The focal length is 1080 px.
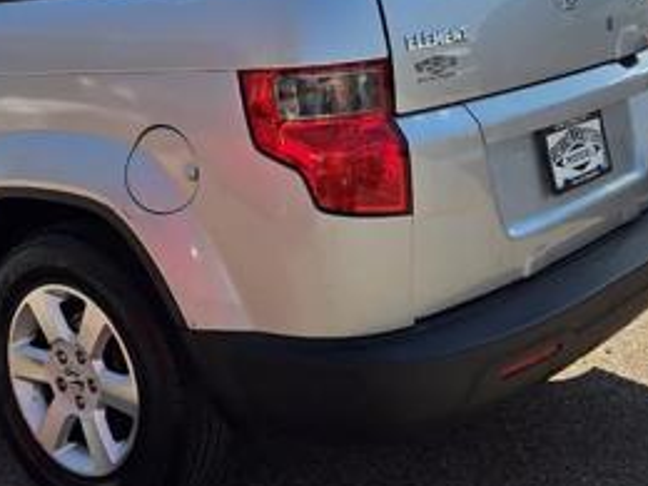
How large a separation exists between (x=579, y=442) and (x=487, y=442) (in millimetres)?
259

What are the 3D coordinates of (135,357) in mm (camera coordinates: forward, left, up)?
(2596, 455, -277)

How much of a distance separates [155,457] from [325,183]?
860 mm

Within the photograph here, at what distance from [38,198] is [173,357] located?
0.54 m

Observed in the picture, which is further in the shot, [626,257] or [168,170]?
[626,257]

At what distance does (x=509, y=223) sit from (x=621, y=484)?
3.03ft

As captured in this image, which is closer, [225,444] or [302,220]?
[302,220]

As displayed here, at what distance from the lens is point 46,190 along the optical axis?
2.65 metres

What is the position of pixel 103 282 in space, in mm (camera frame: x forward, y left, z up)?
(2589, 535, -98)

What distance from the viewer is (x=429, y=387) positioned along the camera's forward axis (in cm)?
236

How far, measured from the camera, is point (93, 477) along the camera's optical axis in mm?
2819

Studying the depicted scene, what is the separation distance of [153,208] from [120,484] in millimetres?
770

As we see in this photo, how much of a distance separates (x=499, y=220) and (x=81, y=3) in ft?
3.67

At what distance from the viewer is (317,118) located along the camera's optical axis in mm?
2249

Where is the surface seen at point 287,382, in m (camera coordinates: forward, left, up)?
(2.37, 0.08, -0.30)

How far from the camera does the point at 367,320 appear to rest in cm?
234

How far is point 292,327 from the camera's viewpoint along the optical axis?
2349 mm

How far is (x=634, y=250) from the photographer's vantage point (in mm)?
2987

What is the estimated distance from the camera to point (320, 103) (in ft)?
7.37

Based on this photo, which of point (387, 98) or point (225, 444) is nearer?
point (387, 98)

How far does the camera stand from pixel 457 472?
315 centimetres
